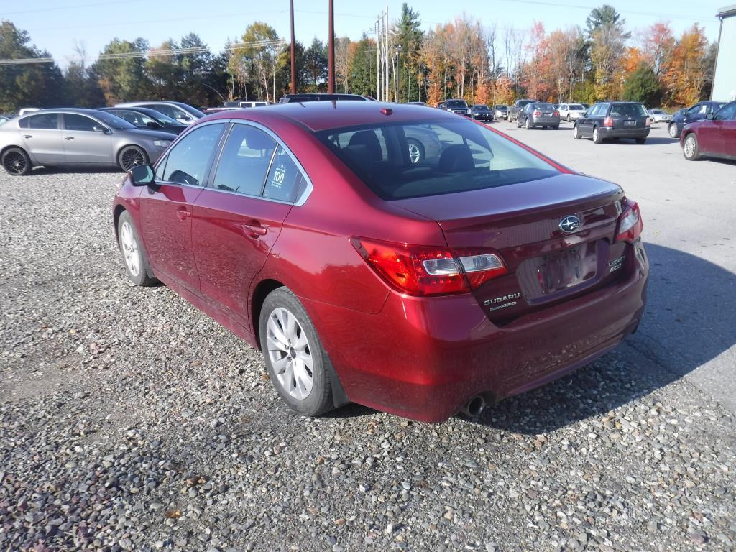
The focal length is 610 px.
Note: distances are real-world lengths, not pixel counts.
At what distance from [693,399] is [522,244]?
160 centimetres

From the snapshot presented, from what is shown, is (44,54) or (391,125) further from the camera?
(44,54)

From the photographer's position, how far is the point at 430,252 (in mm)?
2590

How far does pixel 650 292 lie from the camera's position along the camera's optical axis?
5.19 metres

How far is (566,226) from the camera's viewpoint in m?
2.90

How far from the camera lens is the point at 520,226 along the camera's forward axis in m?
2.75

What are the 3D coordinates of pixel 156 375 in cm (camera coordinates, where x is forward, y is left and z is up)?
(401, 138, -65)

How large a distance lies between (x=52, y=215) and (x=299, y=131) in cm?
791

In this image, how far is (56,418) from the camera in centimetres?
347

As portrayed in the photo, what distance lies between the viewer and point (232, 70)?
3120 inches

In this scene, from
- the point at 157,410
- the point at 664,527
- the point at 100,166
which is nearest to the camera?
the point at 664,527

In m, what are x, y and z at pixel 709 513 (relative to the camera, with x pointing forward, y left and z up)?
(2.54, -1.42, -0.99)

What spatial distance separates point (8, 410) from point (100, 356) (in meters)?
0.82

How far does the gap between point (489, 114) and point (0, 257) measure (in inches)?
1849

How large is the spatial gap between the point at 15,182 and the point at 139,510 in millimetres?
13794

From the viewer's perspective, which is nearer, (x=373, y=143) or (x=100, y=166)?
(x=373, y=143)

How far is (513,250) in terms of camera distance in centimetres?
272

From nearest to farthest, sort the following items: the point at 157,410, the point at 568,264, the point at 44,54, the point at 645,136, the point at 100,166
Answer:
the point at 568,264
the point at 157,410
the point at 100,166
the point at 645,136
the point at 44,54

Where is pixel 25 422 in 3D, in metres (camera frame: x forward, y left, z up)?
(3.43, 1.92, -0.82)

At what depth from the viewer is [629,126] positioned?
2238 cm

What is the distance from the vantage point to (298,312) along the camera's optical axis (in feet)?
10.3

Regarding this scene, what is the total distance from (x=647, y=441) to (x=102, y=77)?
8236 cm
